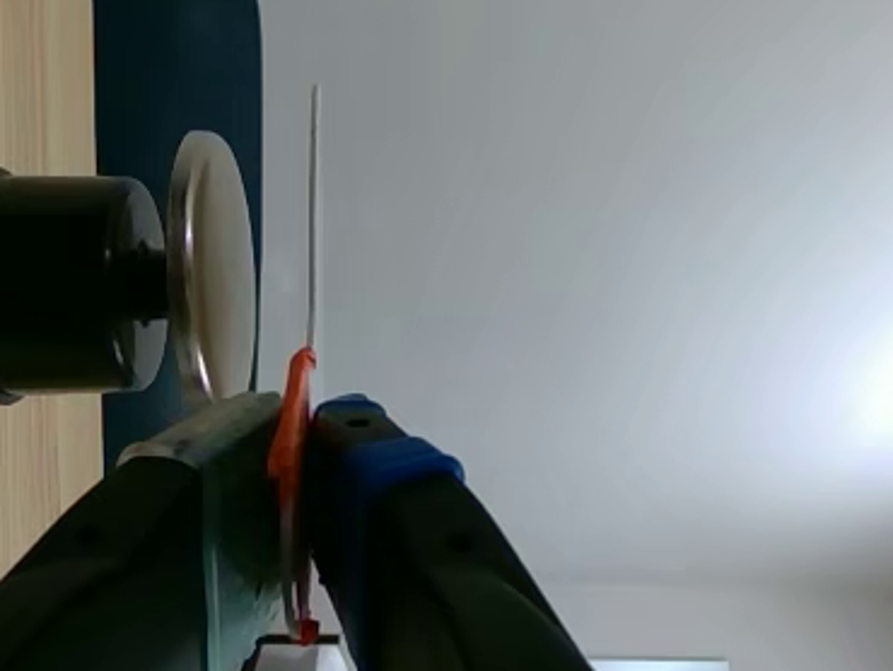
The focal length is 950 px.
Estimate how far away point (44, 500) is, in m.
0.462
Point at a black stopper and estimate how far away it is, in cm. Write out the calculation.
Pixel: (56, 261)
Edge pixels: (59, 177), (59, 392)
Size in the image = 392 − 177 = 215 px
True size ≈ 3.5 cm
Depth = focal length × true size / size in the image = 950 × 3.5 / 215 = 15.5 cm
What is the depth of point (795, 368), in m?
1.678
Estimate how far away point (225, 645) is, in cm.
10.7
